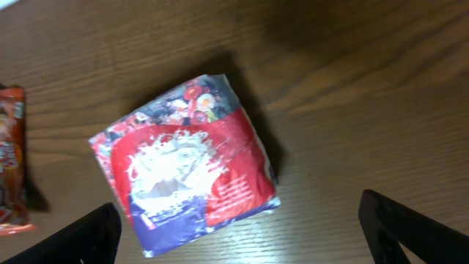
How would the gripper need to translate, in its own coordinates, for its tips to touch the small orange packet at (15, 224)?

Left: 23.5 cm, down: 12.6 cm, forward: 11.7 cm.

